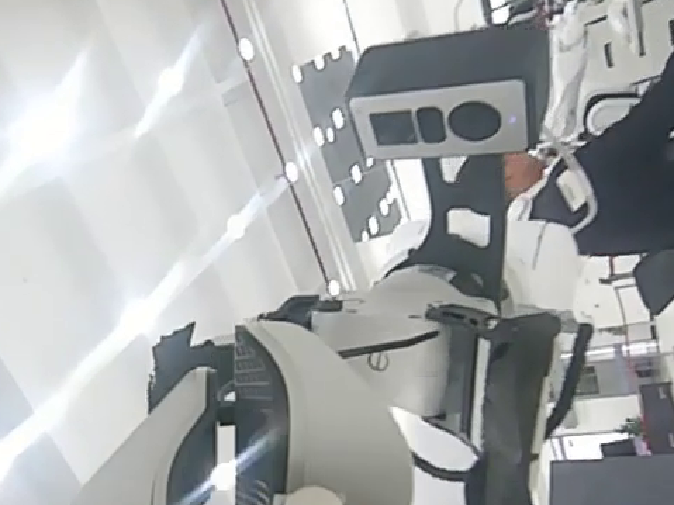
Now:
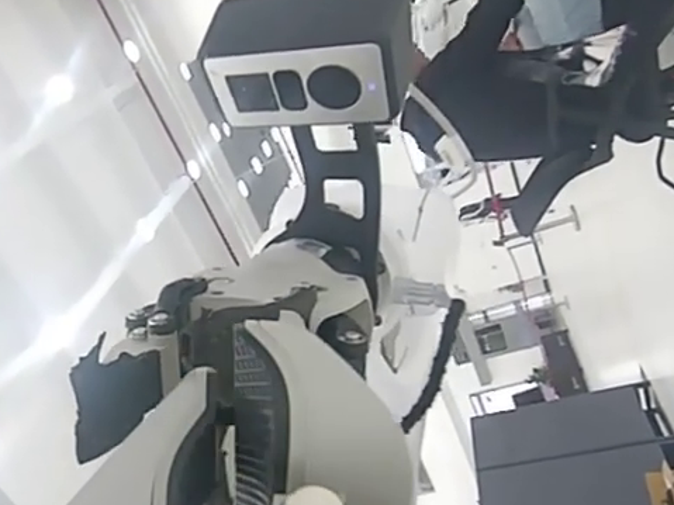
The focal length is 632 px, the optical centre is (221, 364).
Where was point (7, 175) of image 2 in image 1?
[111, 159]
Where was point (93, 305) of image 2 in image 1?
[175, 294]
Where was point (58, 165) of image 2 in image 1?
[160, 154]
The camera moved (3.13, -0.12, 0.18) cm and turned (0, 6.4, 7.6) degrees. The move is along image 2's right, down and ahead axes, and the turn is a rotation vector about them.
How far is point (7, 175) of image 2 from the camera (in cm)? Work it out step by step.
Same point in image 1: (111, 159)
Lens distortion: small
Without the rotation = (111, 159) rotated by (0, -6.4, -7.6) degrees = (9, 175)
Shift in x = 9 - 7 = 2 px, too small to triangulate
Estimated depth: about 562.9 cm
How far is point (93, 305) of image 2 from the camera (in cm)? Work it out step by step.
Same point in image 1: (175, 294)
Lens distortion: small
Without the rotation = (175, 294) rotated by (0, -6.4, -7.6) degrees = (94, 304)
Shift in x = 94 - 93 = 1 px, too small to triangulate
Estimated depth: about 619.1 cm
